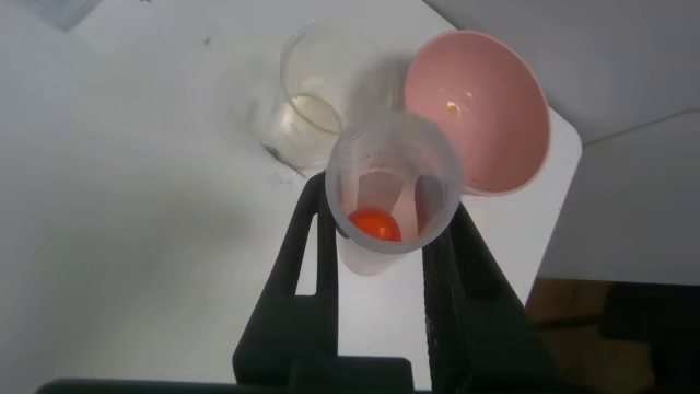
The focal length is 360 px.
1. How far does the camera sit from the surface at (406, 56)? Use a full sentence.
Looking through the camera, the surface at (406, 56) is about 377 millimetres away.
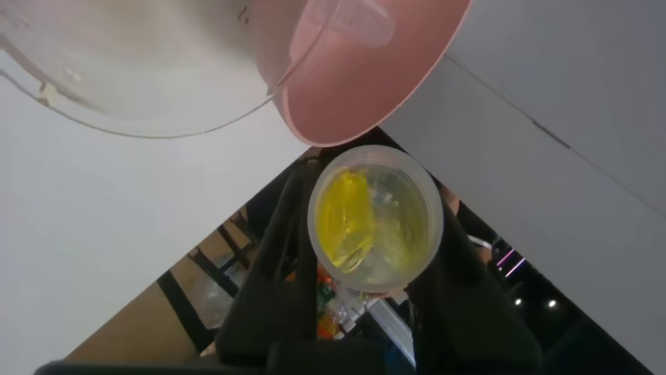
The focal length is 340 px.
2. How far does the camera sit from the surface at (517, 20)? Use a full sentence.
Looking through the camera, the surface at (517, 20) is about 280 millimetres away.
